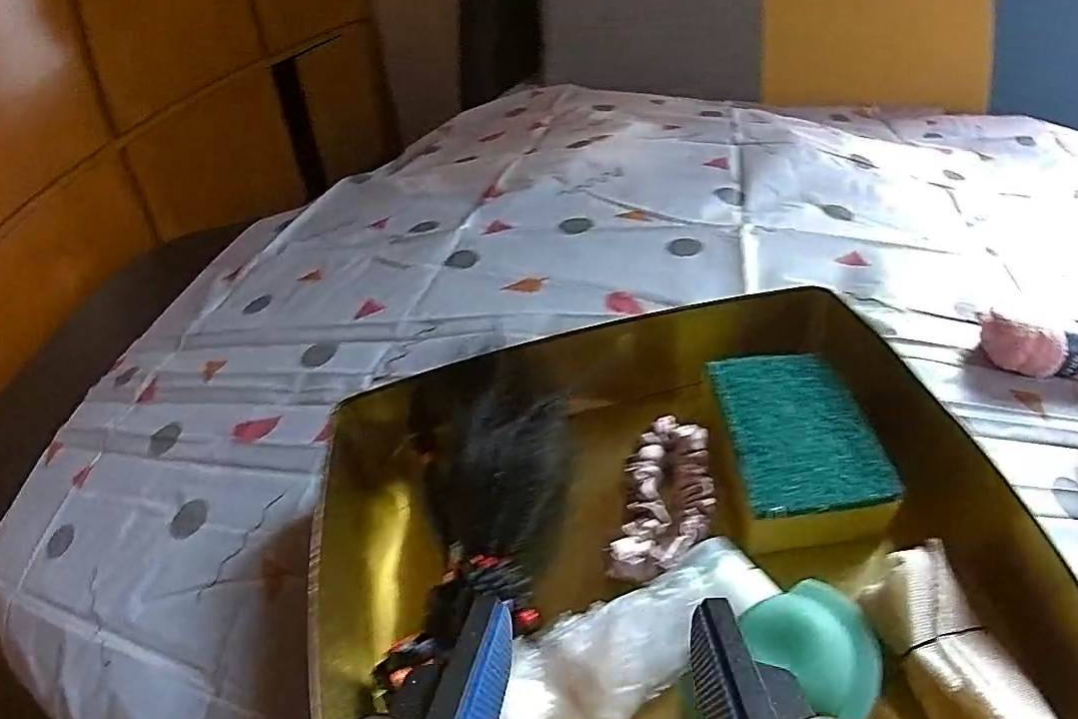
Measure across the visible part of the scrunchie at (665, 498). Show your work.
Real span ≈ 4.0 cm
Edge pixels: (626, 493), (714, 513)
Apparent span = √((714 − 626)² + (513 − 493)²) = 90 px
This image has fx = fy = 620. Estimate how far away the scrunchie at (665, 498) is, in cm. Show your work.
Depth = focal length × real span / apparent span = 620 × 4.0 / 90 = 27.6 cm
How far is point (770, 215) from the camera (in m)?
0.49
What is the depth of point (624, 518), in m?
0.27
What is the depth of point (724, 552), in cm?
22.7
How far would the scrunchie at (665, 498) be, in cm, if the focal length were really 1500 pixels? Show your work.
Depth = focal length × real span / apparent span = 1500 × 4.0 / 90 = 66.7 cm
